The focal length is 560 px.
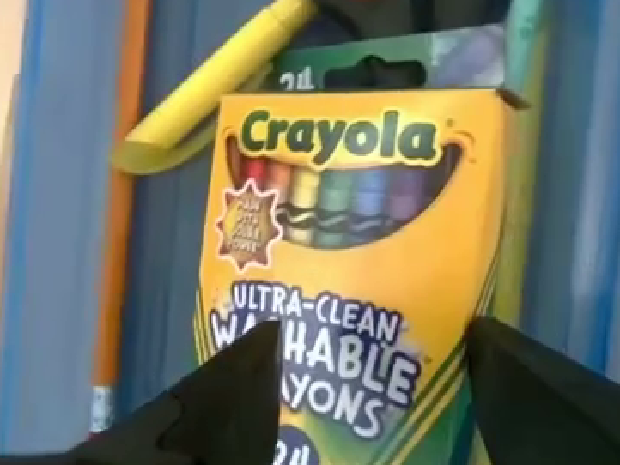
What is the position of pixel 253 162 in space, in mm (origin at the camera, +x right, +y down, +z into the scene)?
(-13, -16, 126)

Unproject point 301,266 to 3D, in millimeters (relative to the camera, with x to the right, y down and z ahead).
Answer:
(-2, 7, 117)

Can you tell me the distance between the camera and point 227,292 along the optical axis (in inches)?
4.97

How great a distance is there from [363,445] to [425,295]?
33 millimetres

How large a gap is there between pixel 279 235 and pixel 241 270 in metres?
0.012

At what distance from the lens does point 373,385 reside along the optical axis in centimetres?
11.0

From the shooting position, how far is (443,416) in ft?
0.348

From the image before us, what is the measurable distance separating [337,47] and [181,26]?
0.061 m

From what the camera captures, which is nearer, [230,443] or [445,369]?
[230,443]

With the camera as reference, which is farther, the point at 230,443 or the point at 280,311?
the point at 280,311

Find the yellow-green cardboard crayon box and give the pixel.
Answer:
[349,263]

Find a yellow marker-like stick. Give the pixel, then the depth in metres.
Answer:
(212,83), 0.138 metres

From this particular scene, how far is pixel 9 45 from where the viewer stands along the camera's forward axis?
0.191 meters

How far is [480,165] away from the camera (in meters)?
0.105

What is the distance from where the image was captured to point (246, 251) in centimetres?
12.4

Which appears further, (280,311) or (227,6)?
(227,6)

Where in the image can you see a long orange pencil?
(114, 263)

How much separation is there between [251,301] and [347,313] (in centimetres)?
2.3

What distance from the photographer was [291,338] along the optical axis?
0.117m

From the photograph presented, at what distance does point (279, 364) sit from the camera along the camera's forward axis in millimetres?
97
